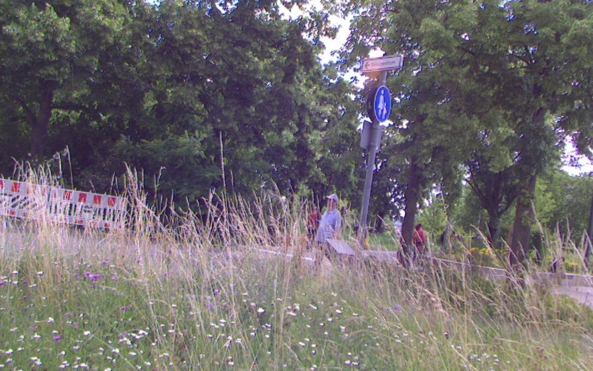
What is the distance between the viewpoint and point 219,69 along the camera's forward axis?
20221mm

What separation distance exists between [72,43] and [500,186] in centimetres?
2014

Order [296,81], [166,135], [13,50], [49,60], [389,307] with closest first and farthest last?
[389,307] < [49,60] < [13,50] < [166,135] < [296,81]

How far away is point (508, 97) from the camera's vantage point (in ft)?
37.8

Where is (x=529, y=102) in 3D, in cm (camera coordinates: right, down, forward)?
(471, -160, 1167)

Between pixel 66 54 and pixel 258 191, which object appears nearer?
pixel 66 54

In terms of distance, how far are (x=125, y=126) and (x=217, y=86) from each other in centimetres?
403

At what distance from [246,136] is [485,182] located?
14740 millimetres

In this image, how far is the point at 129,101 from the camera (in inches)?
687

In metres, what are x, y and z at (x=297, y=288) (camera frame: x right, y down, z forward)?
(0.01, 0.91, 5.20)

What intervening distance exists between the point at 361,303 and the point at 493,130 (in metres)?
11.2

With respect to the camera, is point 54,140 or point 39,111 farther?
point 39,111

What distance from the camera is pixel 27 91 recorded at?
59.6 feet

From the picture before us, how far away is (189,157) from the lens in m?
16.6

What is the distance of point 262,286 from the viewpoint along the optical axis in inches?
215

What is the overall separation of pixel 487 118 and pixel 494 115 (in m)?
2.32

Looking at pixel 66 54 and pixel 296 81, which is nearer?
pixel 66 54

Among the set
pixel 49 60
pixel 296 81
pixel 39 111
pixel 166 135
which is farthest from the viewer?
pixel 39 111

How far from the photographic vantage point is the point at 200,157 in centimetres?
1791

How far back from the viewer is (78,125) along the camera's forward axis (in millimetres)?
21097

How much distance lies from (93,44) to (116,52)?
73 centimetres

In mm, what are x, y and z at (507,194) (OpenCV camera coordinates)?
(10228, 442, 27801)

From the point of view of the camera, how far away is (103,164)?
56.9 feet
